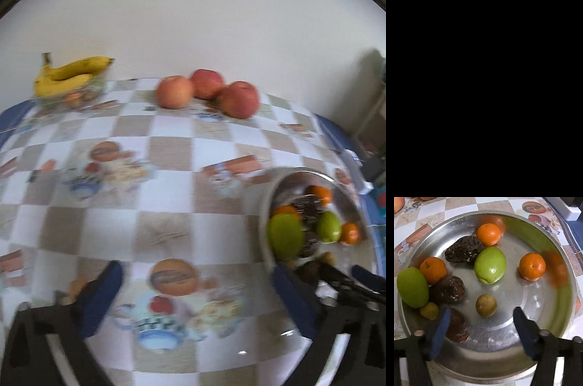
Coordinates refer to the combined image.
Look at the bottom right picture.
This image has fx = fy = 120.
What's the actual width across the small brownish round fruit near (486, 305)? 25 millimetres
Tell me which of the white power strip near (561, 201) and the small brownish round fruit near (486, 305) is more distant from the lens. the white power strip
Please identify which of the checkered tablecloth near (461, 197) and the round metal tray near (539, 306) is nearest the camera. the round metal tray
